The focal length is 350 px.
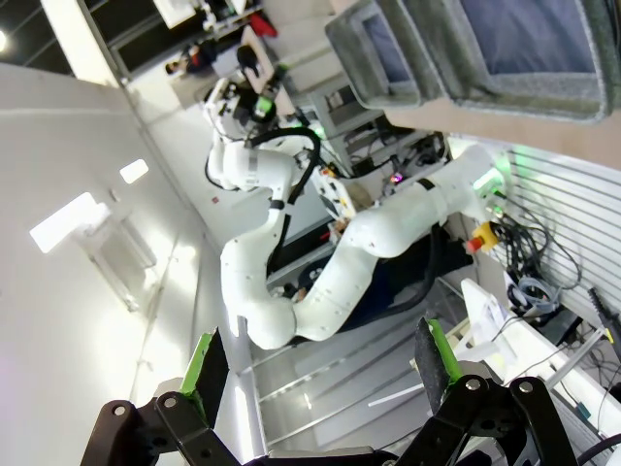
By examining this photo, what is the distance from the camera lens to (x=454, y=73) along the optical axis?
0.465 meters

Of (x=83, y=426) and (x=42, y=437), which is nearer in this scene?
(x=42, y=437)

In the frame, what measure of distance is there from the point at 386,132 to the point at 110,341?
2.437 m

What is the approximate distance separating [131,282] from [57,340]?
1.238 m

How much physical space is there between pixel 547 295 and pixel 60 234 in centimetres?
277.8

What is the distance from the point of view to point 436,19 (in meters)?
0.433

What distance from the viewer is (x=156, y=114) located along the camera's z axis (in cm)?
572.7

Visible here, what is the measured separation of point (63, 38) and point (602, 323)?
709.0 centimetres

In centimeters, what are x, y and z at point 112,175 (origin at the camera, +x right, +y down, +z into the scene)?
(-221.6, -74.3, 355.7)

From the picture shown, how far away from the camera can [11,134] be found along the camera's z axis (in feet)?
6.231

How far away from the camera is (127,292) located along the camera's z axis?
2.575 meters

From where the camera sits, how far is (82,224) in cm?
248.9

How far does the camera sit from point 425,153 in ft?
8.528

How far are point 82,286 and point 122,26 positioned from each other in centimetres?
539.7

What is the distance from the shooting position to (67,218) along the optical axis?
2301 mm

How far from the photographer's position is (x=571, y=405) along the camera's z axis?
2.284 ft

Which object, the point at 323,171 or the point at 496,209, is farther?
the point at 323,171

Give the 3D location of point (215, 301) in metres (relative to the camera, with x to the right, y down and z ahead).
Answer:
(-1.262, 0.828, 4.719)

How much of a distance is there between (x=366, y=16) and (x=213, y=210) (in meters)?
6.107

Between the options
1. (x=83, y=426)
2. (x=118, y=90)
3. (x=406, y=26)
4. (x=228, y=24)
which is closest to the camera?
(x=406, y=26)

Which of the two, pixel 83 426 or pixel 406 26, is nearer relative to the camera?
pixel 406 26

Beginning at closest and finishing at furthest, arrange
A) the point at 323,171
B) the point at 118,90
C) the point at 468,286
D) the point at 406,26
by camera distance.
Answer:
the point at 406,26, the point at 468,286, the point at 323,171, the point at 118,90

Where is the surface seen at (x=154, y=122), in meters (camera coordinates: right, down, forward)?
(-2.765, -2.131, 5.771)
